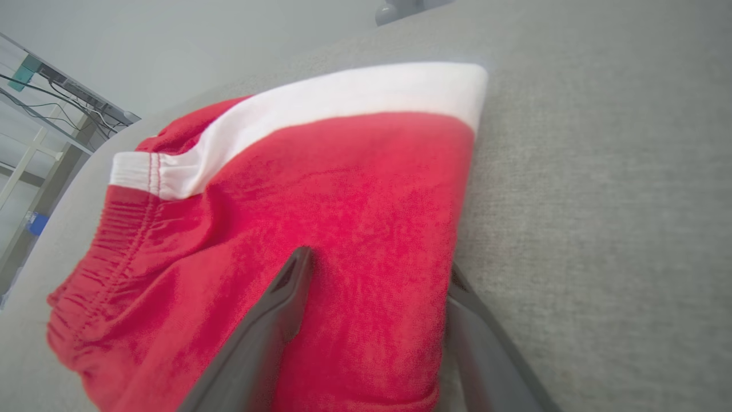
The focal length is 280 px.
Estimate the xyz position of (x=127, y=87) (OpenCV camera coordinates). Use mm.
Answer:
(-653, -386, 746)

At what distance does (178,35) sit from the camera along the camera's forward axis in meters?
0.550

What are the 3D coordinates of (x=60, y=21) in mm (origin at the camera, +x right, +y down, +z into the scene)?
(-669, -453, 565)

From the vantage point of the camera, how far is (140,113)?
33.48 inches

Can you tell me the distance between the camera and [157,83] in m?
0.711

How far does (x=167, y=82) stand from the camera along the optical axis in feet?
2.289

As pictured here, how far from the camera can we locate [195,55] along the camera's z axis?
0.591 metres

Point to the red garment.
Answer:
(343, 171)

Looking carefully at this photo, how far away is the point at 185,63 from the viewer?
2.042 feet

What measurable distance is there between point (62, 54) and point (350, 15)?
785 mm

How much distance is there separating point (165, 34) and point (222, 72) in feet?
0.394

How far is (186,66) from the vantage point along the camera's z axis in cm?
63.2

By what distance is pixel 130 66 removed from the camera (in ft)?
2.191
